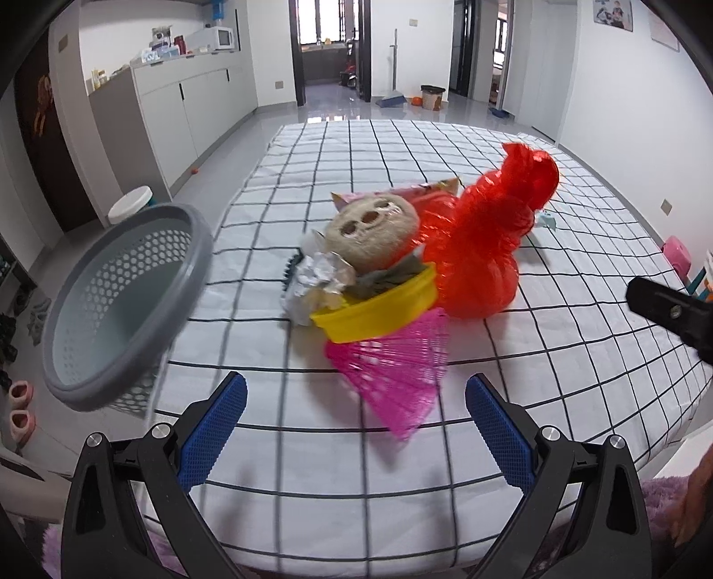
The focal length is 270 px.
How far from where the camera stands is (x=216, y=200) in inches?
45.90

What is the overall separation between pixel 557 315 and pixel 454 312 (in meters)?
0.105

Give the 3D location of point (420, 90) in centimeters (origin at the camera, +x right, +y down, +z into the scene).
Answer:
(70.7, -232.0, 233.5)

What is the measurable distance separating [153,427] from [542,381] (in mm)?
214

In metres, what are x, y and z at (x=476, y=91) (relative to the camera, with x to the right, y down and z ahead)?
(1.938, -3.345, 3.169)

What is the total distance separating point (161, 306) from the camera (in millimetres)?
166

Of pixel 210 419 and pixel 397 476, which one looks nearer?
pixel 210 419

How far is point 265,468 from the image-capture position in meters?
0.124

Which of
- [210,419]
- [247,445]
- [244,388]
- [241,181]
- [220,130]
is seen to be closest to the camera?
[210,419]

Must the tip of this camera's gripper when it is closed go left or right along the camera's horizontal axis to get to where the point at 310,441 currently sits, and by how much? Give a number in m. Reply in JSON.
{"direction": "left", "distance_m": 0.026}

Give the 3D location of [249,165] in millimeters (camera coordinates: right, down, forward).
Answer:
(-646, -794, 1411)

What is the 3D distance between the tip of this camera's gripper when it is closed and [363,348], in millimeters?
42

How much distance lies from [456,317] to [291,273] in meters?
0.125

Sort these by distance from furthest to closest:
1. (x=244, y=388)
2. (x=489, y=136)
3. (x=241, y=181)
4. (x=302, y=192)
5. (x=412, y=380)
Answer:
(x=241, y=181), (x=489, y=136), (x=302, y=192), (x=412, y=380), (x=244, y=388)

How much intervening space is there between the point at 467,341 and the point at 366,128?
46.7cm

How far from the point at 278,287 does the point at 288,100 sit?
126.89 inches

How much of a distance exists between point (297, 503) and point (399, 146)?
18.56 inches

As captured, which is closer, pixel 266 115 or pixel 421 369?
pixel 421 369

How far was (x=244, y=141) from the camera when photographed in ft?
5.700

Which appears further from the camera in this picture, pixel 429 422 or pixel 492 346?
pixel 492 346

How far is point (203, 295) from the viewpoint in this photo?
20.2cm

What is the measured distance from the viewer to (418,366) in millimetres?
165

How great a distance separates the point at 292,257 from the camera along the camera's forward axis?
0.229 meters

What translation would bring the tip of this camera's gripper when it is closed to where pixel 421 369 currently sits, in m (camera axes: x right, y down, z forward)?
(0.041, 0.010, 0.033)

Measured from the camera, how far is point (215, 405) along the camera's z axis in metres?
0.082

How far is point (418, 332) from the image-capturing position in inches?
6.94

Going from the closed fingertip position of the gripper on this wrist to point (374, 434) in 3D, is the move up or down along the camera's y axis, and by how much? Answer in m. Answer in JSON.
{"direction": "down", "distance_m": 0.041}
